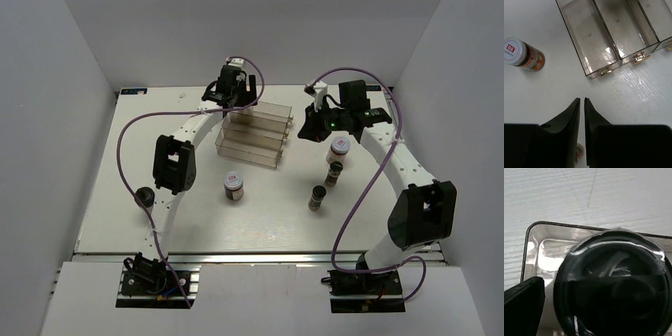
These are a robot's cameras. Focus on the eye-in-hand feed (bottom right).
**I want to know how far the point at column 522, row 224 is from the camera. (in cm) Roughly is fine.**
24 cm

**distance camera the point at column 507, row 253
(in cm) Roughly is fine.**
24 cm

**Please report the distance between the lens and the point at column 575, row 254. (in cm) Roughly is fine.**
13 cm

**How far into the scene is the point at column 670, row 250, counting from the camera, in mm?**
250 mm

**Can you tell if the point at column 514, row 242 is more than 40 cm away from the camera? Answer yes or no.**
No

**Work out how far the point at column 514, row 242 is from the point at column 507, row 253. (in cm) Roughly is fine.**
1 cm

